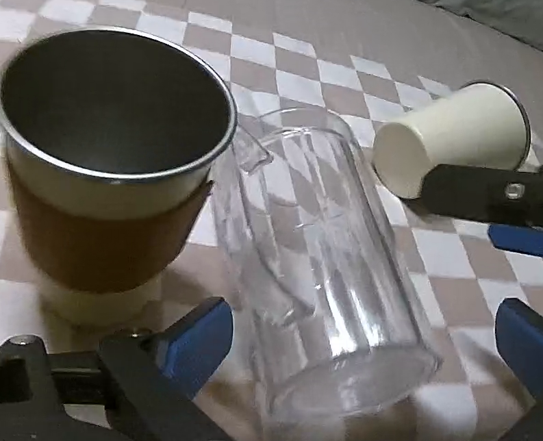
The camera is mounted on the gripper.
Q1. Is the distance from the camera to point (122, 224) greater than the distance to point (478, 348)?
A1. no

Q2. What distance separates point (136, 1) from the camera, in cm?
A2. 41.0 cm

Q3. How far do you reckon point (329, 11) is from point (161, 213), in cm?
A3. 69.8 cm

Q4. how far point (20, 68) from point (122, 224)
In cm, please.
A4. 6.5 cm

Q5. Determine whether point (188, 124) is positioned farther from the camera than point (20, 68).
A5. yes

